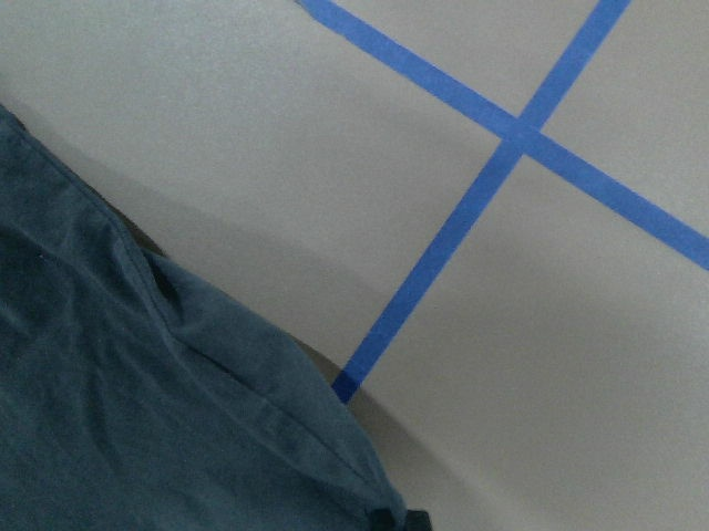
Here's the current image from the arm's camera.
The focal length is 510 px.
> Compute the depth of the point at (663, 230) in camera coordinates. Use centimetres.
It's 19.4 centimetres away.
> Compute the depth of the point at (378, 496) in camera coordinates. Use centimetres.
It's 17.6 centimetres away.
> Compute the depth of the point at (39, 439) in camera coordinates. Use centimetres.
It's 23.0 centimetres away.
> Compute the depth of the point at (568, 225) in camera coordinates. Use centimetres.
It's 20.1 centimetres away.
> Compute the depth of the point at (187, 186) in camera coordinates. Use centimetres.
It's 23.2 centimetres away.
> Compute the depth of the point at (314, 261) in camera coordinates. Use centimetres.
It's 22.1 centimetres away.
